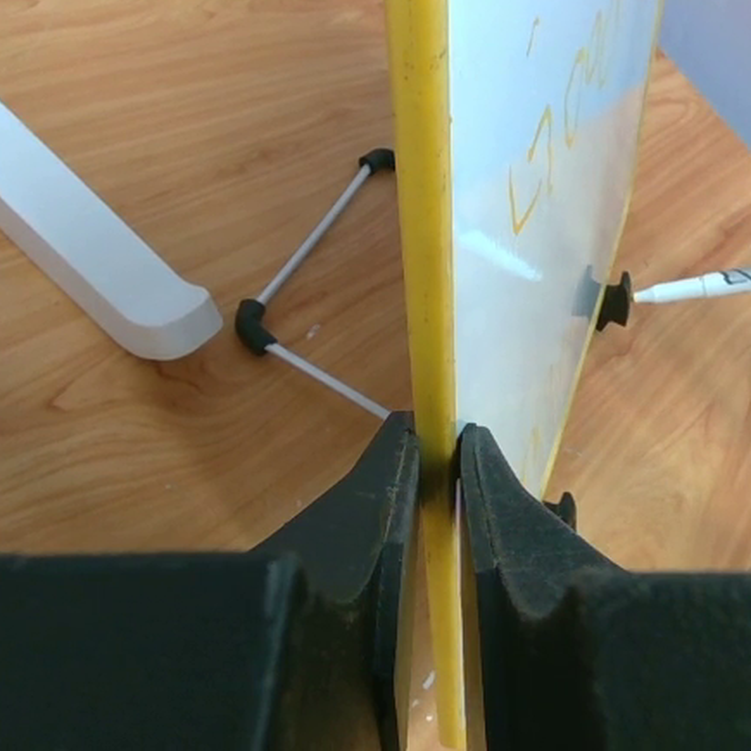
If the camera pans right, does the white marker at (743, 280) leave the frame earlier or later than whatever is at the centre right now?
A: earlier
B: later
B
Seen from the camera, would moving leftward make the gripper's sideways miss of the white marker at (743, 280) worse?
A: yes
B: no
A
